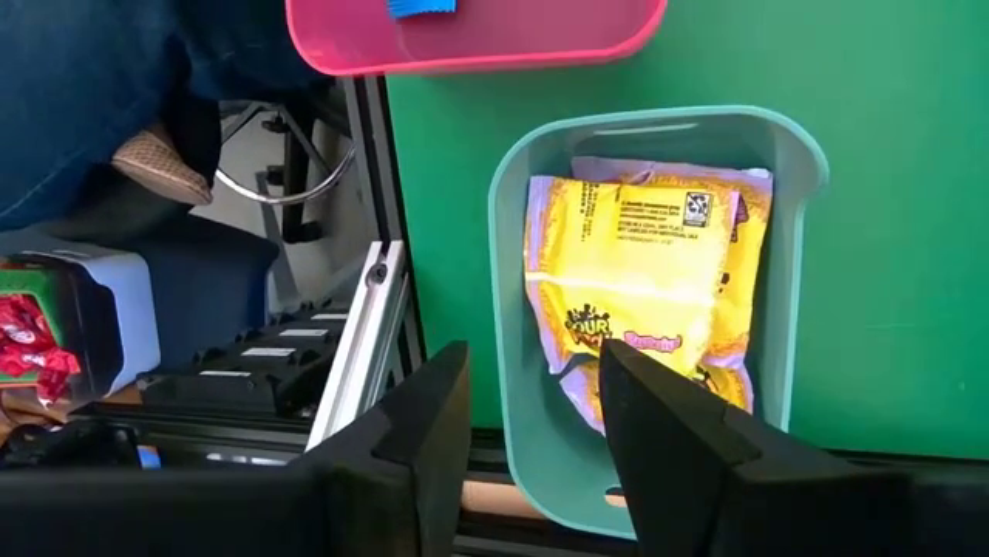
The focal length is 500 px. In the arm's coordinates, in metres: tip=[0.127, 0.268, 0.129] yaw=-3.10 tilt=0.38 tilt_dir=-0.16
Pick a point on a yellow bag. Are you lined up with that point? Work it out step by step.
Yellow bag: at (649, 294)
Spot straight below the gripper: (607, 262)
Error right in the picture ~ 0.017 m
Error up in the picture ~ -0.012 m
Picture right, in the arm's axes = (cos(yaw), sin(yaw)) = (cos(-3.10), sin(-3.10)) = (-0.999, -0.042)
Picture up, in the arm's axes = (-sin(yaw), cos(yaw)) = (0.042, -0.999)
Move = error right * picture right + error up * picture up = 0.017 * (-0.999, -0.042) + (-0.012) * (0.042, -0.999) = (-0.017, 0.011) m
Goal = tip + move = (0.127, 0.268) + (-0.017, 0.011) = (0.110, 0.279) m
Length of the move = sqrt((-0.017)**2 + 0.011**2) = 0.02025 m
Lined up (within 0.02 m)? 0.02025 >= 0.02, so no
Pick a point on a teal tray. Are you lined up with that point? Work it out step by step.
Teal tray: at (788, 311)
Spot straight below the gripper: (607, 262)
Error right in the picture ~ 0.063 m
Error up in the picture ~ -0.011 m
Picture right, in the arm's axes = (cos(yaw), sin(yaw)) = (cos(-3.10), sin(-3.10)) = (-0.999, -0.042)
Picture up, in the arm's axes = (-sin(yaw), cos(yaw)) = (0.042, -0.999)
Move = error right * picture right + error up * picture up = 0.063 * (-0.999, -0.042) + (-0.011) * (0.042, -0.999) = (-0.063, 0.008) m
Goal = tip + move = (0.127, 0.268) + (-0.063, 0.008) = (0.064, 0.276) m
Length of the move = sqrt((-0.063)**2 + 0.008**2) = 0.064 m
Lined up (within 0.02 m)? 0.064 >= 0.02, so no
